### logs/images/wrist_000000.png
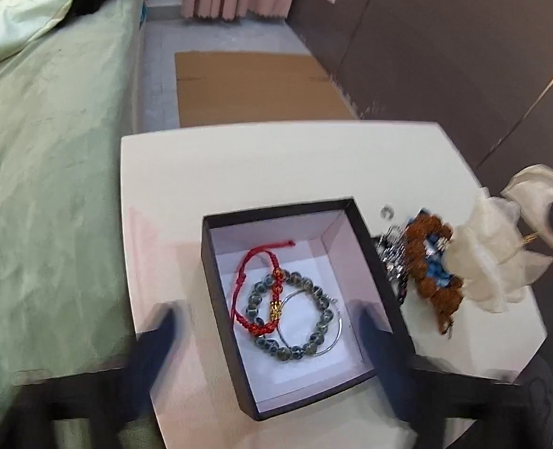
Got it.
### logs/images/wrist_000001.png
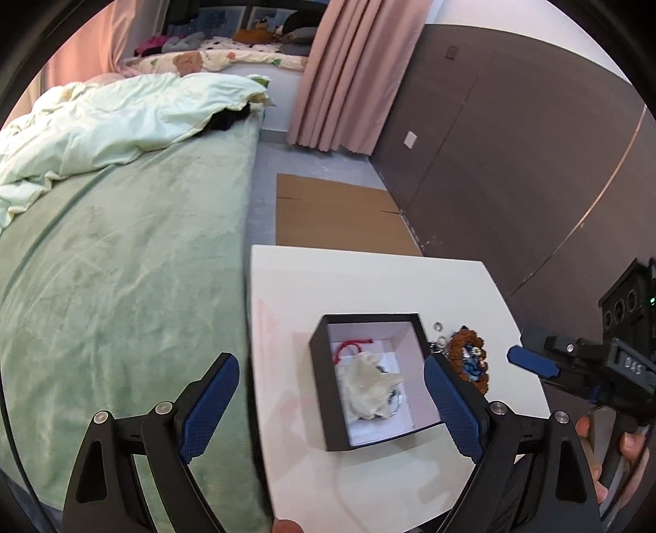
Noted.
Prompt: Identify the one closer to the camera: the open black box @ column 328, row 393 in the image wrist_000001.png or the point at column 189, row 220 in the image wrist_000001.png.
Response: The open black box @ column 328, row 393 in the image wrist_000001.png sits closer.

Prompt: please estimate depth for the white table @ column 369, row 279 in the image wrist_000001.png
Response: Its depth is about 33.9 cm.

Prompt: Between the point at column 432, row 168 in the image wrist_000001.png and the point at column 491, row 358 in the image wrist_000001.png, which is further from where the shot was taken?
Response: The point at column 432, row 168 in the image wrist_000001.png sits farther back.

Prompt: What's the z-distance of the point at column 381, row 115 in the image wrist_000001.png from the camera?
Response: It's roughly 136.3 cm from the lens.

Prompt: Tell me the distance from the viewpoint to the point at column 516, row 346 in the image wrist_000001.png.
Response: Approximately 18.7 cm.

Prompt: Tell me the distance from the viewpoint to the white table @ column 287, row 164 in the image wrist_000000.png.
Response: It's 27.4 cm away.

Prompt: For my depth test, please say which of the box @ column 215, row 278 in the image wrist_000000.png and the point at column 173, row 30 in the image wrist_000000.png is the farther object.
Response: the point at column 173, row 30 in the image wrist_000000.png

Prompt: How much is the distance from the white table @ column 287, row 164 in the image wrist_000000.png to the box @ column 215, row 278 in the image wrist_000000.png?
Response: Roughly 15.4 cm in a straight line.

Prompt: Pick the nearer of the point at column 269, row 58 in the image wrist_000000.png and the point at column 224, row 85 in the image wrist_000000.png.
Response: the point at column 224, row 85 in the image wrist_000000.png

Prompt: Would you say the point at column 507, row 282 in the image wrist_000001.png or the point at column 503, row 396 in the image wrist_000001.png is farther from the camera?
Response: The point at column 507, row 282 in the image wrist_000001.png, by depth.

